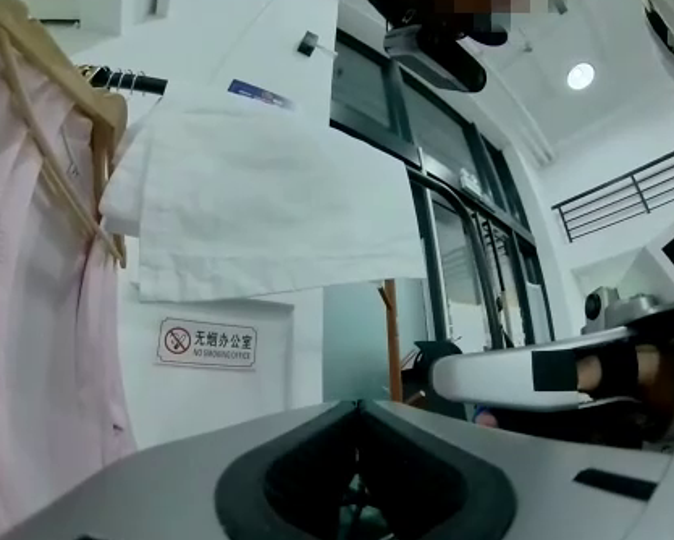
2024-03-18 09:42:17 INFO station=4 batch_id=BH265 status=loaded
**Checking: how far is the spot at pixel <251, 194> from my camera right now (centimetres)? Roughly is fine. Spell it out.**
Twenty-eight centimetres

**depth of point <467, 122>
Measure in centimetres. Roughly is fine. Spell it out.**
Three hundred thirty-six centimetres

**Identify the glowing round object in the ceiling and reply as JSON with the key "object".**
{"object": "ceiling light"}

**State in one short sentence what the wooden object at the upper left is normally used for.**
It is used for hanging up clothes.

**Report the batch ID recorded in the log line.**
BH265

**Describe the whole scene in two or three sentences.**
The view is from low down in a bright room with white walls, looking past a dark gripper opening at the bottom. Pink fabric hangs on the left, and a white piece of fabric hangs in front of a wall with a no-smoking sign. On the right are dark-framed windows, a white and black device, and a black railing higher up.

